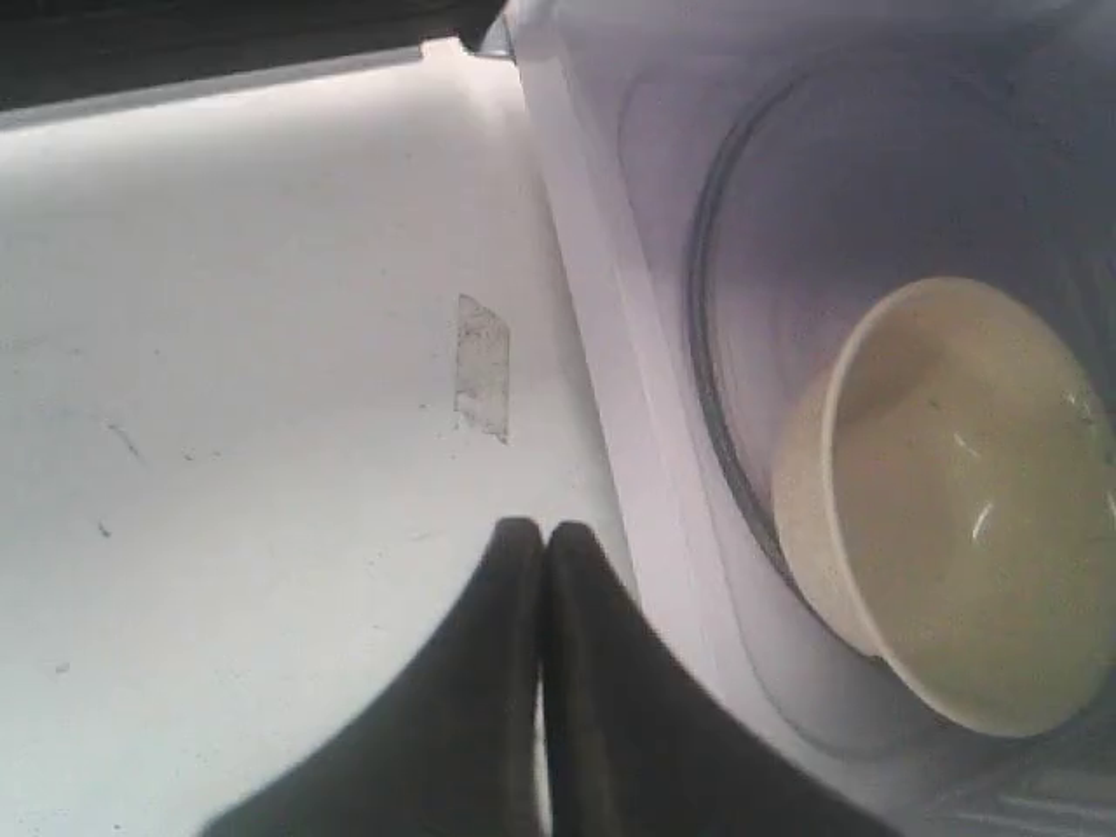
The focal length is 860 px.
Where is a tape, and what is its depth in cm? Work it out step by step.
Pixel: (485, 363)
Opposite edges: (456, 368), (508, 369)
Span in pixels = √((508 - 456)² + (369 - 368)²) = 52 px
True span ≈ 1.9 cm
Distance from the camera = focal length · true span / span in pixels = 860 · 1.9 / 52 = 31.4 cm
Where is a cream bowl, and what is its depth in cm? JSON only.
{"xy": [961, 508], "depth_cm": 31.8}
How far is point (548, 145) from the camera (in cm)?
31.0
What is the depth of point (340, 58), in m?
0.317
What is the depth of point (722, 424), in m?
0.289
